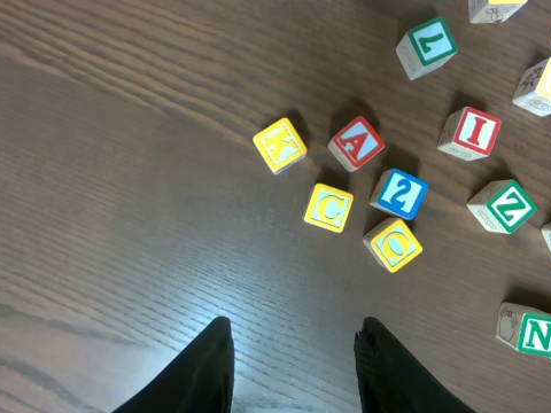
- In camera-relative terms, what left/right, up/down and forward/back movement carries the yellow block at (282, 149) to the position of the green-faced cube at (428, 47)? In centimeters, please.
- right: 10.7 cm, up: 7.6 cm and forward: 0.1 cm
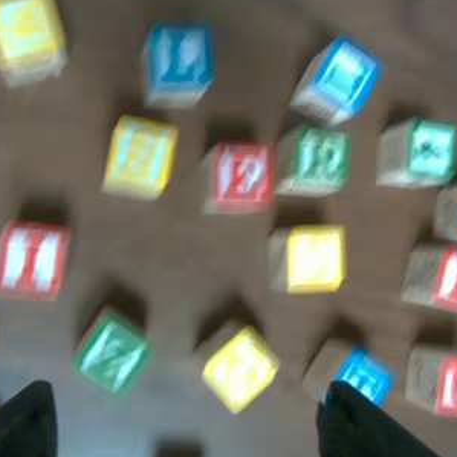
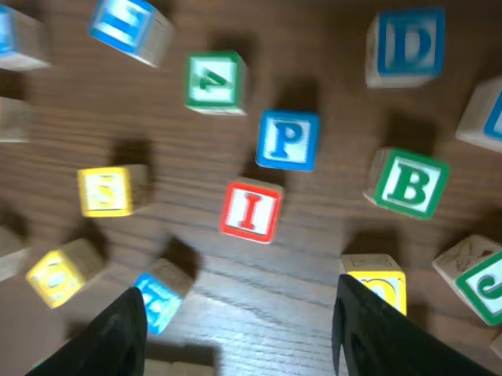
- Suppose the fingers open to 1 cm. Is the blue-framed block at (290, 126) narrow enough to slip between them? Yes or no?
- no
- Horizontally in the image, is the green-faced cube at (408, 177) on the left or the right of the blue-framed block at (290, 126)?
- right
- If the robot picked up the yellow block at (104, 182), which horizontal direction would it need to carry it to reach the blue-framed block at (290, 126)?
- right
